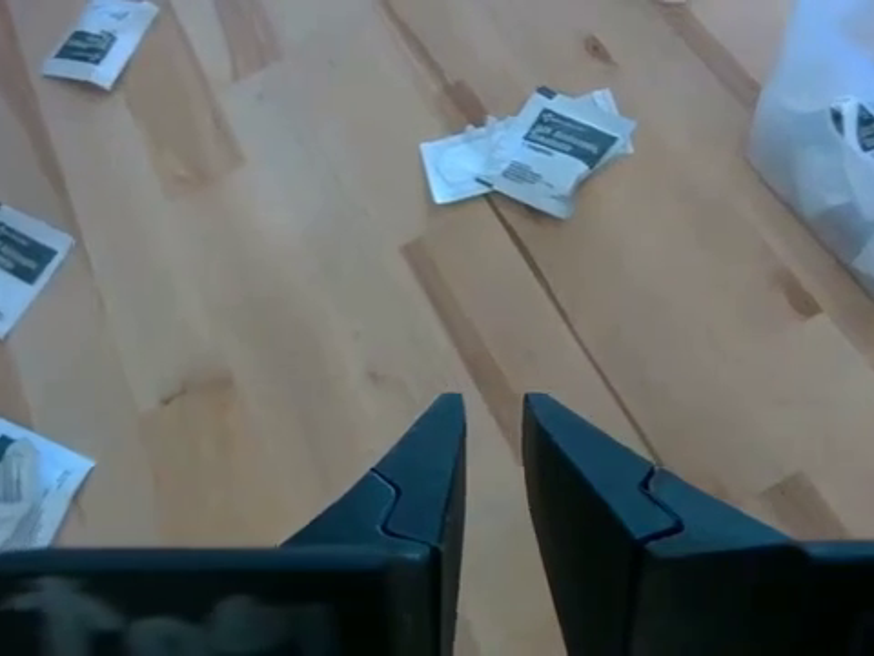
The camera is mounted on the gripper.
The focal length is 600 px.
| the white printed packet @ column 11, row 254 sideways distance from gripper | 220 millimeters to the left. |
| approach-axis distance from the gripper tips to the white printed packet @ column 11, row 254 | 179 millimeters. |
